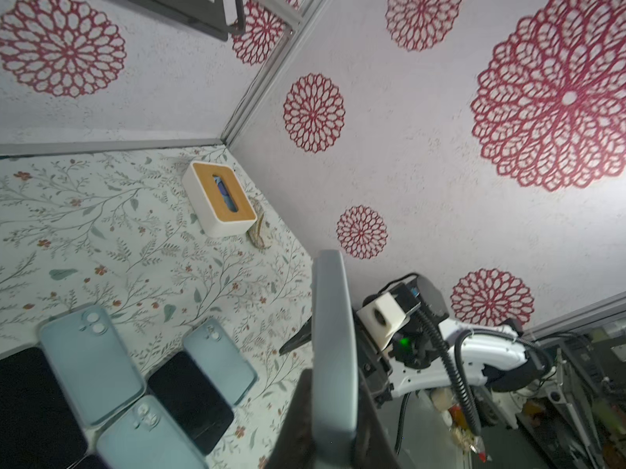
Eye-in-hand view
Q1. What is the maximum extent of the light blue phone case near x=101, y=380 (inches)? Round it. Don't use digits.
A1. six inches

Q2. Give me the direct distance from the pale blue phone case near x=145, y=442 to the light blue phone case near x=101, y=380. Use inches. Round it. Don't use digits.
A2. four inches

